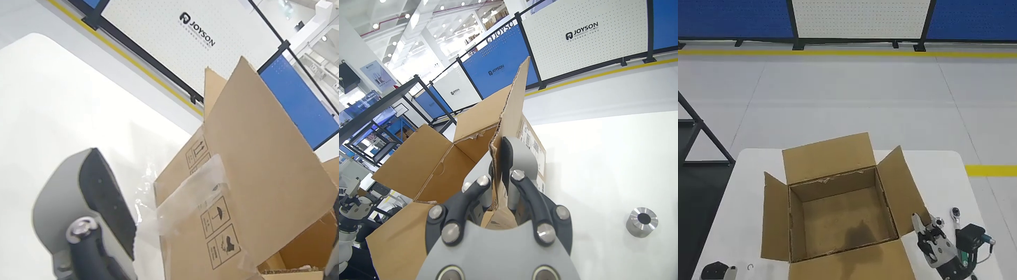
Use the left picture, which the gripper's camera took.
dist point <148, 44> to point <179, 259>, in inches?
Approximately 92.2 inches
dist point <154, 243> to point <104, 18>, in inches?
Approximately 92.3 inches
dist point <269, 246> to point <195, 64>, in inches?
Approximately 95.6 inches
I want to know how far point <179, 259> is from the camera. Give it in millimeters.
Approximately 314 millimeters
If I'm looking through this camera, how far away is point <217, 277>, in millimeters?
Approximately 246 millimeters
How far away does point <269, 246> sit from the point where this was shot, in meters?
Approximately 0.206 meters
